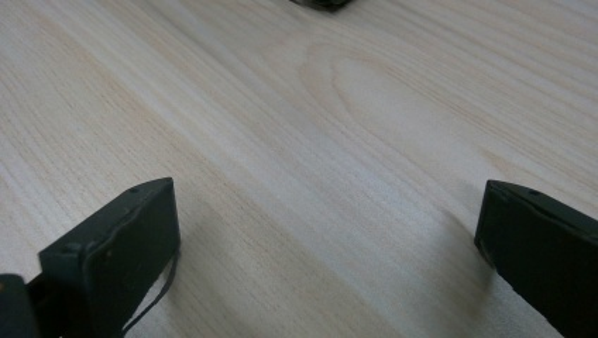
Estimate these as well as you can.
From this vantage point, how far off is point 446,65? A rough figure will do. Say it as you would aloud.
thirteen centimetres
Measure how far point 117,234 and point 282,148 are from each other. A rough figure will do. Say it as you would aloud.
six centimetres
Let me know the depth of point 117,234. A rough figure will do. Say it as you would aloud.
six centimetres
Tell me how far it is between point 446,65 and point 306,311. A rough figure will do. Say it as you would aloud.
eleven centimetres
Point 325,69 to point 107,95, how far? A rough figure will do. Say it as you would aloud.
nine centimetres
